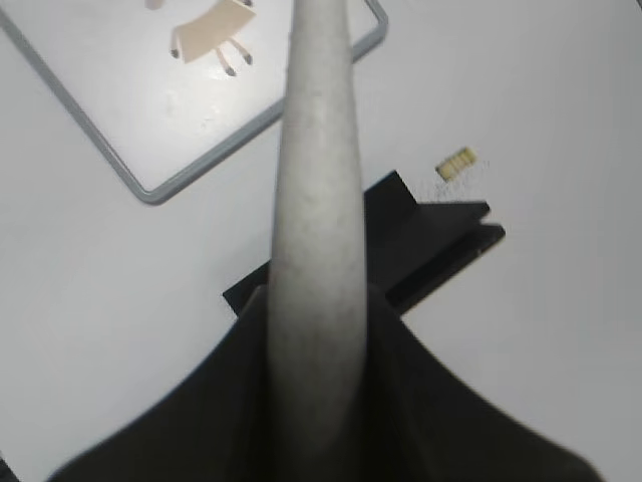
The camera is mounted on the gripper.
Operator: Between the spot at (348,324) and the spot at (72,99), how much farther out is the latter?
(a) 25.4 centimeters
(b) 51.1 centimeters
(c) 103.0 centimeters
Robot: a
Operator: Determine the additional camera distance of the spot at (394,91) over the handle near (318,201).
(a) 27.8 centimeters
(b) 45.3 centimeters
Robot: a
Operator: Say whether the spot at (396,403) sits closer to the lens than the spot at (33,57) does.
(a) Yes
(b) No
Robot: a
